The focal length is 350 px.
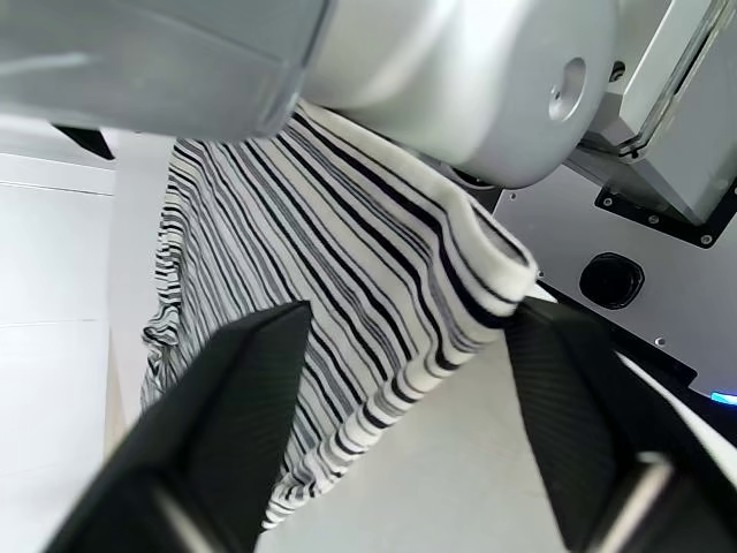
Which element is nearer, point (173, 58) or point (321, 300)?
point (173, 58)

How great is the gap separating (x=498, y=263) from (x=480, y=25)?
2.87 inches

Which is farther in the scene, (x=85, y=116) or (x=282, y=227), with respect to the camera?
(x=282, y=227)

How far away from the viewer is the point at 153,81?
71 millimetres

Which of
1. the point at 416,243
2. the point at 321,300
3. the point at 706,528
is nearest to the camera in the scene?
the point at 706,528

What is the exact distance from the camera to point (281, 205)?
0.159 metres

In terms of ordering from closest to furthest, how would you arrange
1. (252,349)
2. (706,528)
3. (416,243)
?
(706,528) < (252,349) < (416,243)

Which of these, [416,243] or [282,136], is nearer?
[416,243]

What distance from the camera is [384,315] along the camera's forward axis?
0.114 metres

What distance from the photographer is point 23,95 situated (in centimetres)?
6.8

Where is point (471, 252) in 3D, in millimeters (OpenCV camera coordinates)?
(21, -10, 80)

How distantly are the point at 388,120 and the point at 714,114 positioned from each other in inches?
8.51

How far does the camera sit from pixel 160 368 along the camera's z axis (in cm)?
33.4

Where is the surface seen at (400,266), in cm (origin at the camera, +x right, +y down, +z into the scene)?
(0.6, -0.9, 10.4)

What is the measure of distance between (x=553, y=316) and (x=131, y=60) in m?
0.096

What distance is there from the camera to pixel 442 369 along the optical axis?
3.93 inches

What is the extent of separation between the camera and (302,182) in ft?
0.472

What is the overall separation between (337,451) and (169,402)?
0.334ft

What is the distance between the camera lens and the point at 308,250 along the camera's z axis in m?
0.144

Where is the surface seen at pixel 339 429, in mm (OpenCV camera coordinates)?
(-17, 55, 142)

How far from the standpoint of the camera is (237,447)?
61 mm

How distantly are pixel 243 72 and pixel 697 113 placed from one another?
0.790 ft

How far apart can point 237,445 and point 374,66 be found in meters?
0.102
